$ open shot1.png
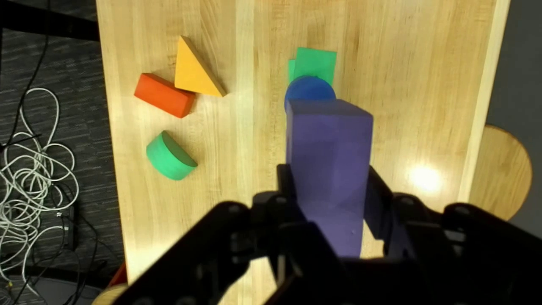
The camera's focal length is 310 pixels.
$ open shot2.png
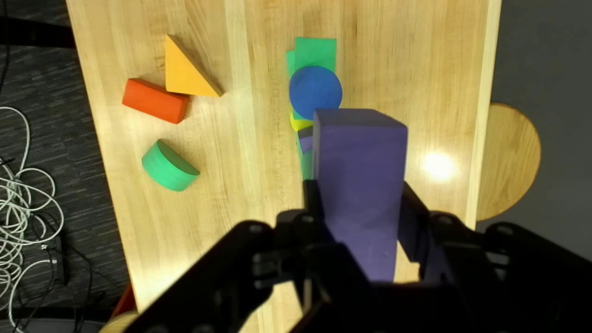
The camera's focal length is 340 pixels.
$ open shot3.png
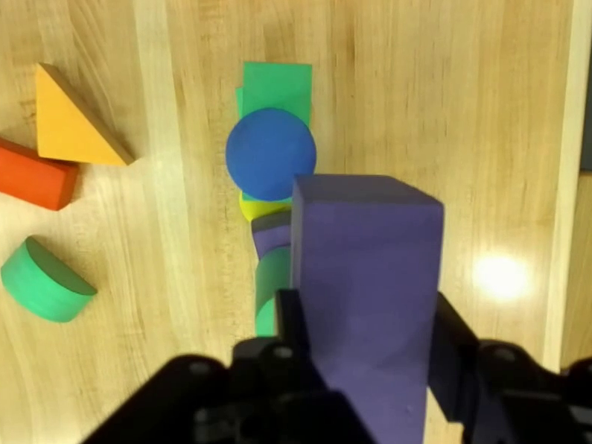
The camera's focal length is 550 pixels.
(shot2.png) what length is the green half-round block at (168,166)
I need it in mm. Somewhere around 77 mm.
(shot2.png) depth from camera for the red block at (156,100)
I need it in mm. Maybe 458 mm.
